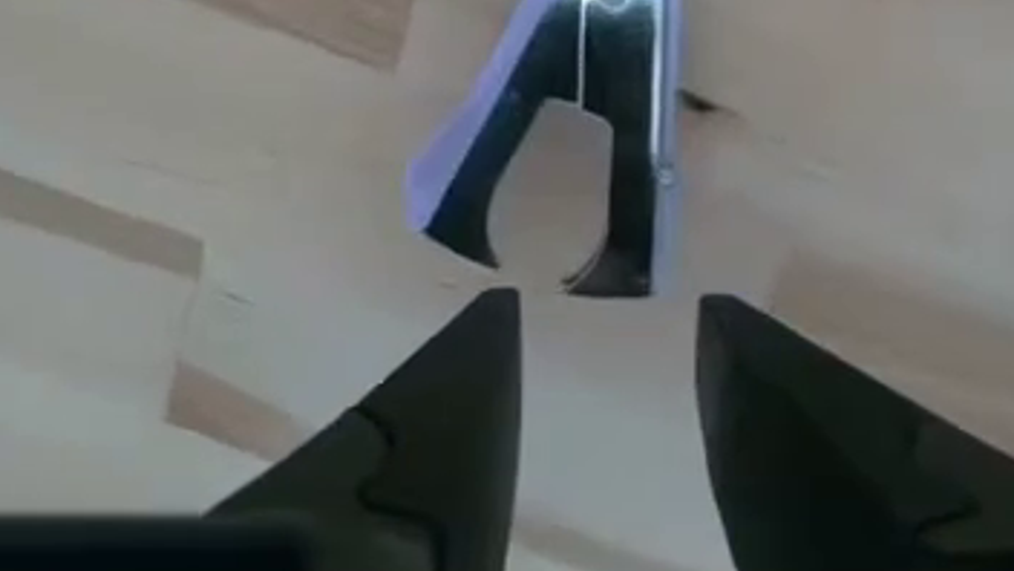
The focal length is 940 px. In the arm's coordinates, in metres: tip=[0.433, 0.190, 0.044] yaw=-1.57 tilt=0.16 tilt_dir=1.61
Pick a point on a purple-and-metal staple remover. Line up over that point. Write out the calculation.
Purple-and-metal staple remover: pixel (632, 79)
Where the gripper would land: (631, 191)
Gap right in the image ~ 0.000 m
Gap up in the image ~ 0.018 m
Image right, in the arm's axes = (cos(yaw), sin(yaw)) = (cos(-1.57), sin(-1.57)) = (0.001, -1.000)
Image up, in the arm's axes = (-sin(yaw), cos(yaw)) = (1.000, 0.001)
Move = gap right * image right + gap up * image up = 0.000 * (0.001, -1.000) + 0.018 * (1.000, 0.001) = (0.018, 0.000) m
Goal = tip + move = (0.433, 0.190) + (0.018, 0.000) = (0.451, 0.190) m
Length of the move = sqrt(0.018**2 + 0.000**2) = 0.018 m
Lined up before moving (within 0.02 m)? 0.018 < 0.02, so yes
